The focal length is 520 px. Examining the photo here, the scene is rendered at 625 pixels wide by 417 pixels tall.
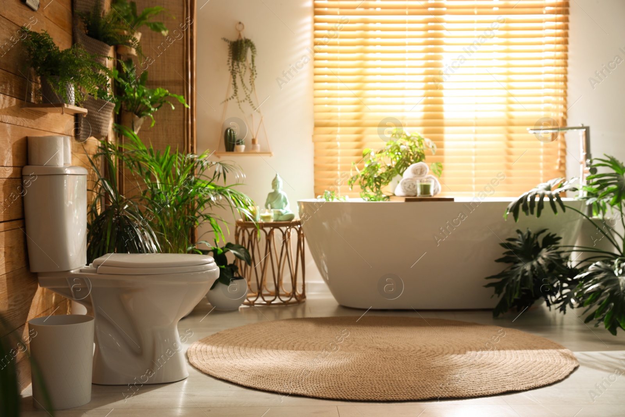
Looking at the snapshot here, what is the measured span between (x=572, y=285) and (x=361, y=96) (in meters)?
1.93

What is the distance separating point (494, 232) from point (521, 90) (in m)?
1.40

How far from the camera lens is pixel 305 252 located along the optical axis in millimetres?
3816

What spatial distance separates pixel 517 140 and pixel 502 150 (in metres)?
0.14

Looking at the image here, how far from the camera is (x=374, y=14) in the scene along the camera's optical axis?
3865mm

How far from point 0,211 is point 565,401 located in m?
2.04

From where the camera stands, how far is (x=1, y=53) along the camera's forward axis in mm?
1794

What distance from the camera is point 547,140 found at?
391 cm

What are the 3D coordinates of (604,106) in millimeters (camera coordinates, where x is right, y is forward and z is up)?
(2168, 3875, 756)

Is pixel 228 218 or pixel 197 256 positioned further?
pixel 228 218

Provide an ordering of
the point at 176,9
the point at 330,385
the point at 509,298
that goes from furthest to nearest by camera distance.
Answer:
the point at 176,9 → the point at 509,298 → the point at 330,385

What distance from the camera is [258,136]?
383cm

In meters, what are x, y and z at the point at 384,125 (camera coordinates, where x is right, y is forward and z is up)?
(0.53, 3.85, 0.61)

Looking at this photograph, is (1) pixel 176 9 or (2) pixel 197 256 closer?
(2) pixel 197 256

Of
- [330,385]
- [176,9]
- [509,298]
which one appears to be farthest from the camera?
[176,9]

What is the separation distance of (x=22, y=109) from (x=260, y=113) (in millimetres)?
2044

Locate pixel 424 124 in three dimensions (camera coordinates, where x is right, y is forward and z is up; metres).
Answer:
(0.83, 3.90, 0.63)

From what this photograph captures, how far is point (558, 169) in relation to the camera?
3900mm

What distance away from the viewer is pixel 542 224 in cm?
313

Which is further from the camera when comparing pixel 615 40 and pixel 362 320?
pixel 615 40

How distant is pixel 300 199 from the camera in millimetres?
3871

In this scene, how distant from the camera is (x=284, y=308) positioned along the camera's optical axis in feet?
10.8

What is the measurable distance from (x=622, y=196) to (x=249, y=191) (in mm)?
2362
